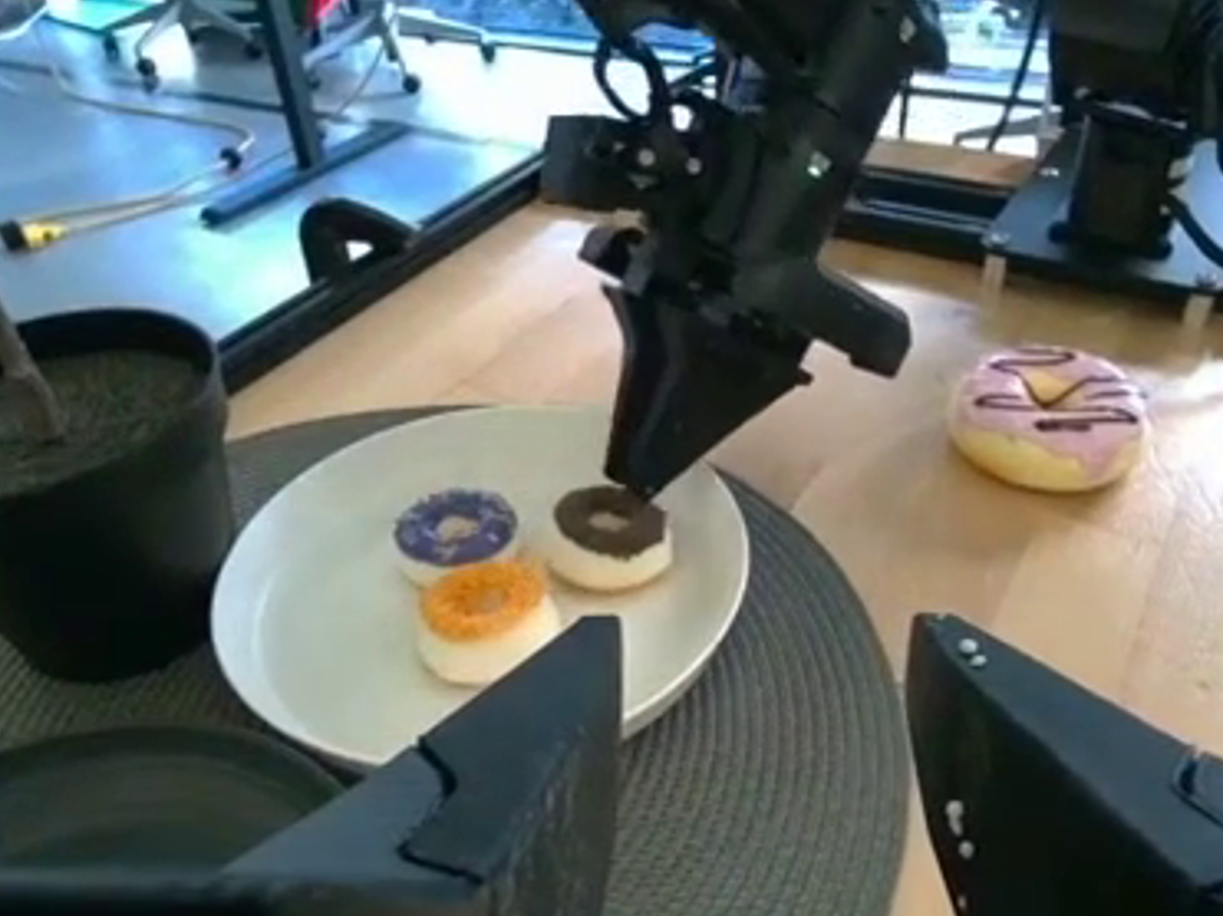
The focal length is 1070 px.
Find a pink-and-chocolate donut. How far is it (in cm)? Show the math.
Pixel: (1049, 410)
Opposite edges: (956, 387), (1137, 448)
Span in the image = sqrt((1137 - 956)**2 + (448 - 387)**2) = 191 px
True span ~ 7.9 cm
Depth = focal length * true span / span in the image = 1070 * 7.9 / 191 = 44.3 cm
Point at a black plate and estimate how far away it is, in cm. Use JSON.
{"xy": [120, 799], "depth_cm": 32.4}
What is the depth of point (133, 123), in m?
4.252
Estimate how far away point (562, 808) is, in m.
0.079
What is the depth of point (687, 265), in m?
0.397
